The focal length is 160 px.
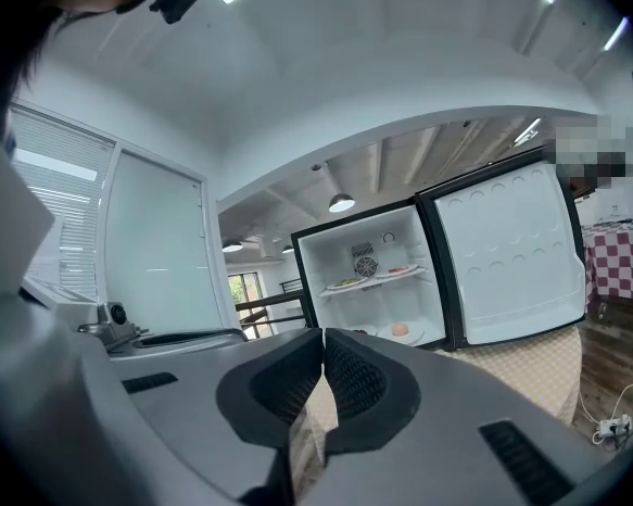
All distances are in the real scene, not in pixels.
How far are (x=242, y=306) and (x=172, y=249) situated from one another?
2.879ft

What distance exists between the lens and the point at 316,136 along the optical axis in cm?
137.7

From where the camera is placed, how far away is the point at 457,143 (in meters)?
2.70

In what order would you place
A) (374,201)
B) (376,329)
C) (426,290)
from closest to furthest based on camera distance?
(426,290) → (376,329) → (374,201)

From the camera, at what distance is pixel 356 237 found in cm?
67.0

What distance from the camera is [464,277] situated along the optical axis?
1.067 ft

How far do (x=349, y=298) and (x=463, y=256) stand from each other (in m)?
0.46

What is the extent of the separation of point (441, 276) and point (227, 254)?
5257 millimetres

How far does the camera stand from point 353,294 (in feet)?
2.23

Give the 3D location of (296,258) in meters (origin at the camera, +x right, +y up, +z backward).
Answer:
(-0.063, -0.019, -0.527)

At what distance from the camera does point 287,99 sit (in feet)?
4.96

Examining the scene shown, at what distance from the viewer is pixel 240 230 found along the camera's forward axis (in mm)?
4569

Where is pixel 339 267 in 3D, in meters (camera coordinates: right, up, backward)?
(0.098, -0.063, -0.698)

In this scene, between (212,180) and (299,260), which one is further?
(212,180)

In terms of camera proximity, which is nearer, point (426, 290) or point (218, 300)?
point (426, 290)

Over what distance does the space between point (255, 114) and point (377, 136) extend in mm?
1530

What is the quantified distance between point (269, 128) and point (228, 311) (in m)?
1.99

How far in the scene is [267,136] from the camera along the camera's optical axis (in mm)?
1568

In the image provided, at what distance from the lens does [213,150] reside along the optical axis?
1744 mm

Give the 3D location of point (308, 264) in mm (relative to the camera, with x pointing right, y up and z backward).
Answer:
(-25, -37, -534)

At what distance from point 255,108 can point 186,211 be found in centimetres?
156.6

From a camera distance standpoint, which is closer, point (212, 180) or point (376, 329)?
point (376, 329)

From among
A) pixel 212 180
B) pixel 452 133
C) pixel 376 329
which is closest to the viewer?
pixel 376 329
